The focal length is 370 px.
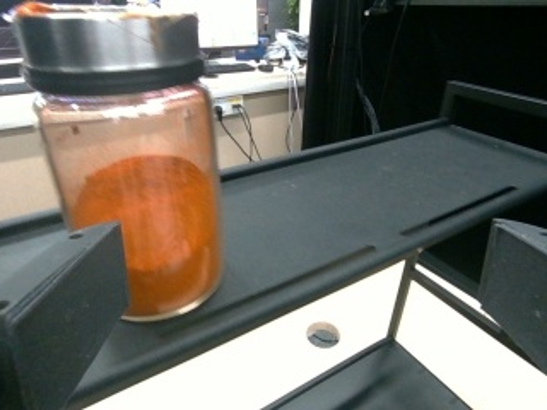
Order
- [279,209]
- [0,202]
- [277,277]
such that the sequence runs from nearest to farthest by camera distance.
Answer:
[277,277]
[279,209]
[0,202]

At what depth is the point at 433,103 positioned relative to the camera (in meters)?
1.116

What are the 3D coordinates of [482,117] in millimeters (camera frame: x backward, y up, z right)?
(-1009, 240, 572)

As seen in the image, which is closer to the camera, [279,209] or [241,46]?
[279,209]

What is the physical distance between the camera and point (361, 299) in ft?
1.984

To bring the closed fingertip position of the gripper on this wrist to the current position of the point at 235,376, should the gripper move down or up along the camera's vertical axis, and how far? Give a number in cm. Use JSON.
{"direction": "down", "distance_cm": 21.7}

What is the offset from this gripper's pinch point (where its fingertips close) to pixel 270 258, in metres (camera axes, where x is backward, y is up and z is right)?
(-0.092, -0.022, -0.011)

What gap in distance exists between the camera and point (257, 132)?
177.4 cm

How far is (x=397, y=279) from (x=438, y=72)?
0.720m

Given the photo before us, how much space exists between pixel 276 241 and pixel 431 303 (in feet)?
1.546

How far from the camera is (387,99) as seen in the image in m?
1.258

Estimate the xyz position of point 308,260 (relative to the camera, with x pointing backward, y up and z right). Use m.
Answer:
(-0.204, -0.030, 0.019)

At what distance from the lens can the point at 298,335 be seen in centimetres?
54.2

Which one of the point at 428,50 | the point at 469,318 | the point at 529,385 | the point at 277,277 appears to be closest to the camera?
the point at 277,277

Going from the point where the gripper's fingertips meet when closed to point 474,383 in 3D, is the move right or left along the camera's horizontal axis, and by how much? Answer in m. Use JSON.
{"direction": "right", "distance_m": 0.246}

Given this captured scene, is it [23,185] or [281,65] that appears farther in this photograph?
[281,65]

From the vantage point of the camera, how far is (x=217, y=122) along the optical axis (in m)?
1.656

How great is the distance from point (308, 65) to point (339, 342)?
1.015m

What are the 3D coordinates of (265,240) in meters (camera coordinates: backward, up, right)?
(-0.220, -0.021, -0.005)

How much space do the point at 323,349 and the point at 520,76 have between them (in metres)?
0.838

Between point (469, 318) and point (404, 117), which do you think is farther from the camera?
point (404, 117)

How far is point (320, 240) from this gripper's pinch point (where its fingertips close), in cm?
10.8

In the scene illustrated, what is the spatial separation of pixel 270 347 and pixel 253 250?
0.357m

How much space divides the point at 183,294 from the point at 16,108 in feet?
4.546

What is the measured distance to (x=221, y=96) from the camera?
5.254 feet

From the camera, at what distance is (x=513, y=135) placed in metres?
0.957

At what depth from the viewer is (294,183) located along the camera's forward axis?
0.932ft
